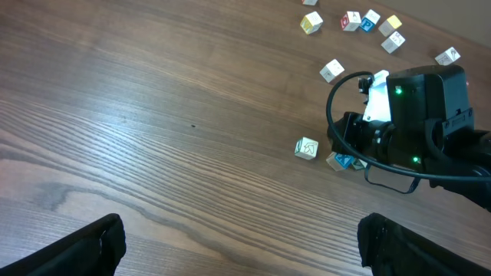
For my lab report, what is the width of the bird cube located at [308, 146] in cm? 3.7
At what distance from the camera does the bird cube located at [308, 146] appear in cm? 44.1
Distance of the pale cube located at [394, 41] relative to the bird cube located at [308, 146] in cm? 33.8
